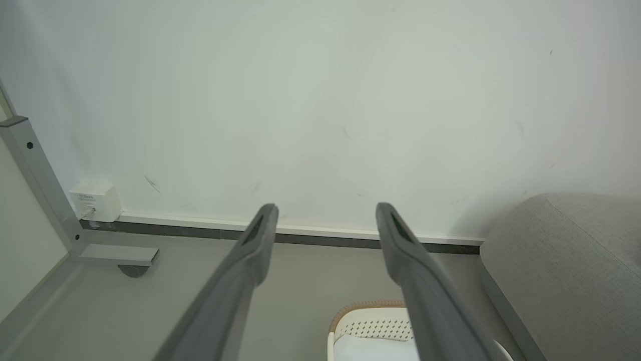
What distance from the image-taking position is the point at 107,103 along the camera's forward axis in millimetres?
515

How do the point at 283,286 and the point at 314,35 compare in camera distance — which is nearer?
the point at 314,35

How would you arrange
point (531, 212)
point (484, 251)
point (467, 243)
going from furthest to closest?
point (467, 243) > point (484, 251) > point (531, 212)

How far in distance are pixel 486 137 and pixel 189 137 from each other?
28.30 inches

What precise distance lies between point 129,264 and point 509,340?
3.089 ft

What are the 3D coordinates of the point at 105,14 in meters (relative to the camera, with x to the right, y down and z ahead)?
(-0.404, -0.333, 0.429)

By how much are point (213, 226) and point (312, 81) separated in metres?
0.484

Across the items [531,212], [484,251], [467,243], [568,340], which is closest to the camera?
[568,340]

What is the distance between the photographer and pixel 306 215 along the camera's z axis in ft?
2.342

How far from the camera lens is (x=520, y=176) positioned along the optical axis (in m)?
0.666

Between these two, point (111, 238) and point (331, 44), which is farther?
point (111, 238)

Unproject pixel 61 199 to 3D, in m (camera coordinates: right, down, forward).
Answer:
(-0.544, 0.017, 0.486)

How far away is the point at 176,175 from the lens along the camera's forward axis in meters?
0.620

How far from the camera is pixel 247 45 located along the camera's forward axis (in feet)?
1.542

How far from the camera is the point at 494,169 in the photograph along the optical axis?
650mm

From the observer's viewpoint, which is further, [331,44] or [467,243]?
[467,243]

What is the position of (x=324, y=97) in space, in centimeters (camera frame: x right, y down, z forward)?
(0.9, -20.5, 52.9)

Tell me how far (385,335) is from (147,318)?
1.713ft

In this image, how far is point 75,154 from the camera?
57.5cm

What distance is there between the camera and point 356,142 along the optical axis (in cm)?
59.1

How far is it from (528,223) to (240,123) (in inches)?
27.37

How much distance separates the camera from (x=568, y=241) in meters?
0.454

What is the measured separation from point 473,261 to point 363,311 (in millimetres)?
542
